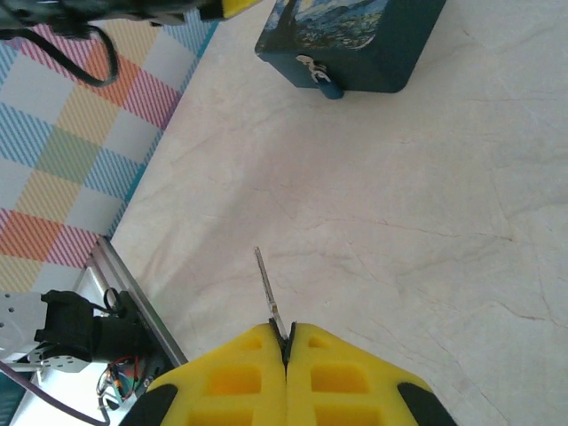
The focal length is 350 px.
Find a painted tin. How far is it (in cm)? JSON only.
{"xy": [356, 35], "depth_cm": 30.7}
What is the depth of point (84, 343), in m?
0.425
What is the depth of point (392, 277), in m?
0.295
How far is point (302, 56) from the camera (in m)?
0.359
